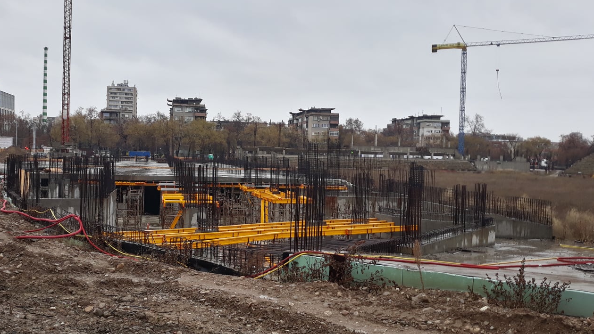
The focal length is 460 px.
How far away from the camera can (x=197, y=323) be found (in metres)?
5.14

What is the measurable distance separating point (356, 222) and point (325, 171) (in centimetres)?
222

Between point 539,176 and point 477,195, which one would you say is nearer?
point 477,195

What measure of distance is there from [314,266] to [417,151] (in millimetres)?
62473

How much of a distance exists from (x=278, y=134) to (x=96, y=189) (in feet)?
171

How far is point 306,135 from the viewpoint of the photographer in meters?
68.8

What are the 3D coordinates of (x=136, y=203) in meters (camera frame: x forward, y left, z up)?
(19.34, 6.80, -1.55)

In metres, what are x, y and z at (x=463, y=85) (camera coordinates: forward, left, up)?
(79.80, -27.94, 13.68)

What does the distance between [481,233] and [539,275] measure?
7180 millimetres

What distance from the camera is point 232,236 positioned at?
1288 centimetres

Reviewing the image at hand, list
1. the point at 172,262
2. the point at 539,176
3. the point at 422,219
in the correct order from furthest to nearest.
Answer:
1. the point at 539,176
2. the point at 422,219
3. the point at 172,262

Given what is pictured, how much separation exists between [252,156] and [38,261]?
3926cm

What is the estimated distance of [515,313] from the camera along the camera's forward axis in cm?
499

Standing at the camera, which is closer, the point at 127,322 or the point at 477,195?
the point at 127,322

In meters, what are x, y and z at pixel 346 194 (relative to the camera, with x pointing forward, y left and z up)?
(22.96, -2.42, -1.37)

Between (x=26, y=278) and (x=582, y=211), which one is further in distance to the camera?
(x=582, y=211)

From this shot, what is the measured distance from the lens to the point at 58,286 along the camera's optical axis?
6256 mm

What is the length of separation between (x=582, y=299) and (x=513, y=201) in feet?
61.5

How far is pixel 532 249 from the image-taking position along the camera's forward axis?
1720 centimetres

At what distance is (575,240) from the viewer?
19.5m

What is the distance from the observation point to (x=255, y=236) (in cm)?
1290

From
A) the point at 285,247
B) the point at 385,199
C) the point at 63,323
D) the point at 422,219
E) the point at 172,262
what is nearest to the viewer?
the point at 63,323

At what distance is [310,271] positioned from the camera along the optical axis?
766 cm
